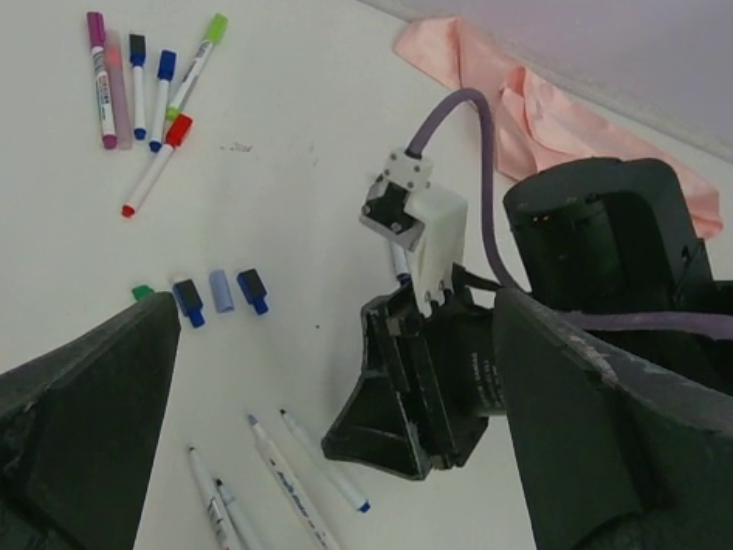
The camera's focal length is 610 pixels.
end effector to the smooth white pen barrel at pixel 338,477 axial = 5cm
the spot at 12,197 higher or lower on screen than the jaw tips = Higher
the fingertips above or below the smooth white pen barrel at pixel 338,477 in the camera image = Above
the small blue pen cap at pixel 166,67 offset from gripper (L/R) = Left: 15cm
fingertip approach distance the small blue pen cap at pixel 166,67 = 36cm
